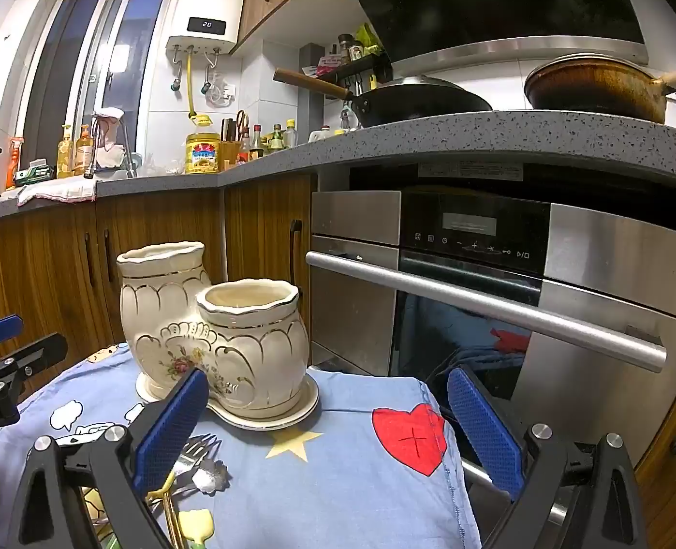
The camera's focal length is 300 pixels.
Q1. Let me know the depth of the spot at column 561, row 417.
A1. 9.0 inches

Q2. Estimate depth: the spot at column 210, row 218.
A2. 33.7 inches

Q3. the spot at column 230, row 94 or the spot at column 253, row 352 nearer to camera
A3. the spot at column 253, row 352

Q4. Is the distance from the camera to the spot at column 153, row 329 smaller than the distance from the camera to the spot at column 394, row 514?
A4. no

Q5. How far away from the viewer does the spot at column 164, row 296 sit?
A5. 7.9 inches

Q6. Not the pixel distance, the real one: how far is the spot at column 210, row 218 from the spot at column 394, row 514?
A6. 35.3 inches

